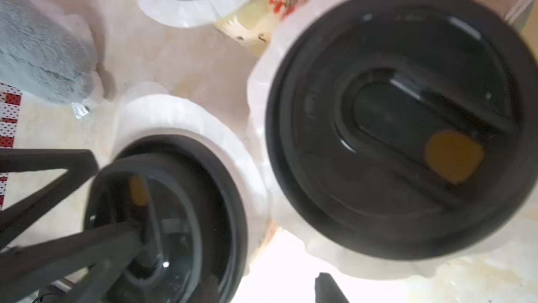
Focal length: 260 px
Would the black lid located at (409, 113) mostly fit inside a crop of the image's right half?
yes
If a wipe transition reveals the image starting from the left edge, is the gripper revealed before or after the black lid?
before
